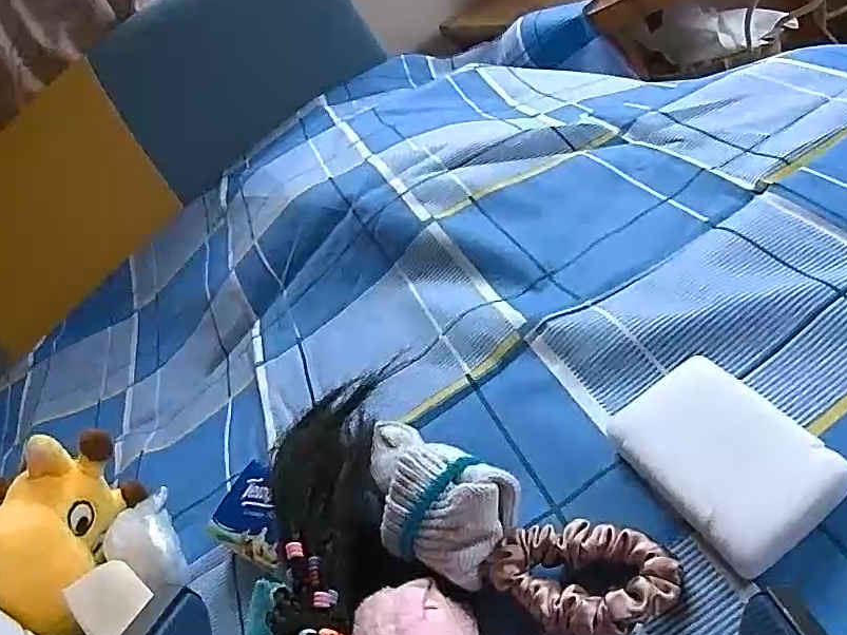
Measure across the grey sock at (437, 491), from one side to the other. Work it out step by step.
Physical span ≈ 5.3 cm
Opposite edges: (405, 560), (458, 447)
Span in pixels = √((458 - 405)² + (560 - 447)²) = 125 px
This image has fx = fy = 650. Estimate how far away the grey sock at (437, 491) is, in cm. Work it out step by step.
Distance = focal length × physical span / span in pixels = 650 × 5.3 / 125 = 27.6 cm
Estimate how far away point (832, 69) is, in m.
0.421
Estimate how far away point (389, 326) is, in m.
0.437
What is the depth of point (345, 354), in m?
0.443
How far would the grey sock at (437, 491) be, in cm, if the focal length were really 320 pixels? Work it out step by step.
Distance = focal length × physical span / span in pixels = 320 × 5.3 / 125 = 13.6 cm
